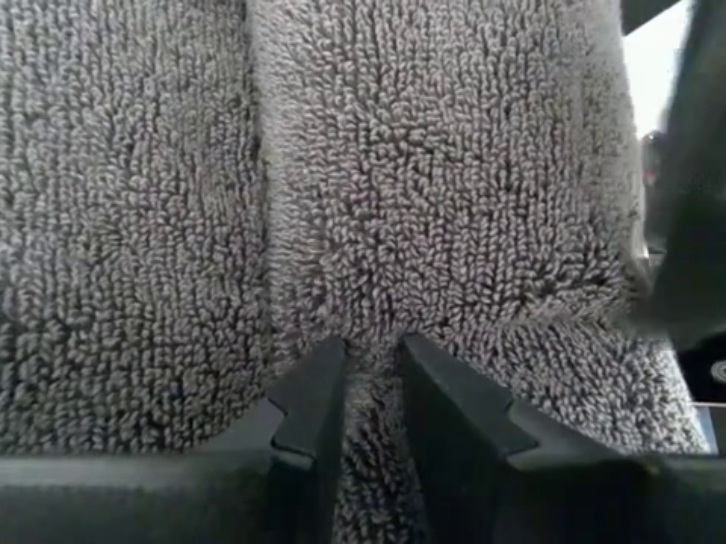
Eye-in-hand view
Measured from the camera, point (398, 168) is 11.4 centimetres away.
Between point (478, 464) and point (204, 47), the one that comes first in depth is point (478, 464).
Relative to the camera, point (26, 247) sits at a depth of 11.0 centimetres.
